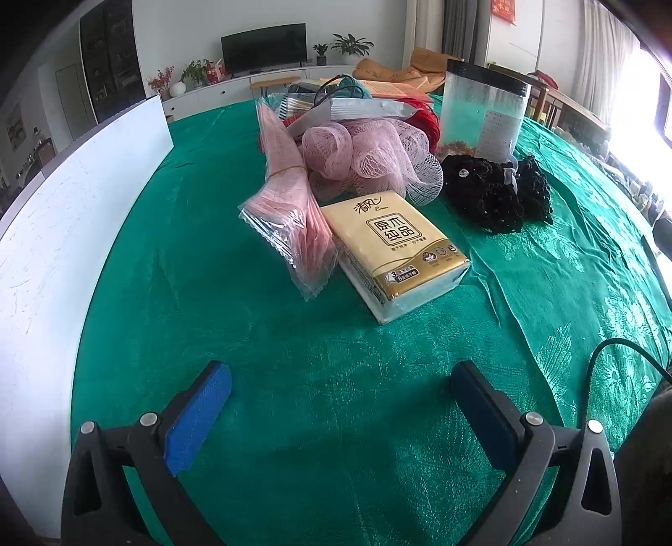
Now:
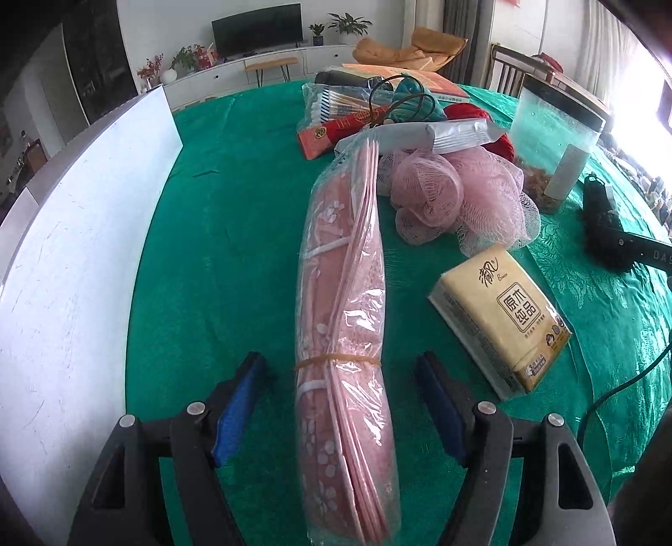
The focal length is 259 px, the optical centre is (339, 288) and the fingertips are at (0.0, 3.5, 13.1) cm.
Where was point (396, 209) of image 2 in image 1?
[310, 174]
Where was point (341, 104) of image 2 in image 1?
[296, 108]
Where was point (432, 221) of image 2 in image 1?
[328, 172]
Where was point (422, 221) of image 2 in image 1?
[324, 177]
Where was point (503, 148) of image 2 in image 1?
[421, 123]
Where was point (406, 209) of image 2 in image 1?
[316, 172]
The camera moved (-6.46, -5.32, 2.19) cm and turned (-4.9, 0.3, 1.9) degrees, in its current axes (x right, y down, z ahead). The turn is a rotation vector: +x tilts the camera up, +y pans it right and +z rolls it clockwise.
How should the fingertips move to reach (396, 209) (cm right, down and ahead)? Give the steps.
Match in image 1: (310, 174)
Lens distortion: small
With the camera's turn undone = (310, 174) rotated by (4.9, -0.3, -1.9) degrees = (303, 147)
Shift in x = 303 - 396 = -93 px
Pixels from centre = 303 - 339 = -36 px
Depth = (focal length × move right - pixels from centre × move ahead) / shift = (259 × (-6.46) - (-36) × 2.19) / (-93) = (-1673.14 - (-78.84)) / (-93) = -1594.3 / (-93) = 17.1 cm
Right of the camera ≈ 4.0 cm
Down from the camera ≈ -5.5 cm
From the fingertips = (right, down, depth) - fingertips = (4.0, -5.5, 17.1) - (0.0, 3.5, 13.1) = (4.0, -9.0, 4.0) cm
Would the fingertips close on that exact spot? no
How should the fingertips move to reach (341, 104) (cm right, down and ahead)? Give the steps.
Match in image 1: (296, 108)
Lens distortion: too large to triangulate
Estimated depth ≈ 22.5 cm
Right of the camera ≈ 0.2 cm
Down from the camera ≈ -19.6 cm
From the fingertips = (right, down, depth) - fingertips = (0.2, -19.6, 22.5) - (0.0, 3.5, 13.1) = (0.2, -23.1, 9.4) cm
Would the fingertips close on that exact spot? no
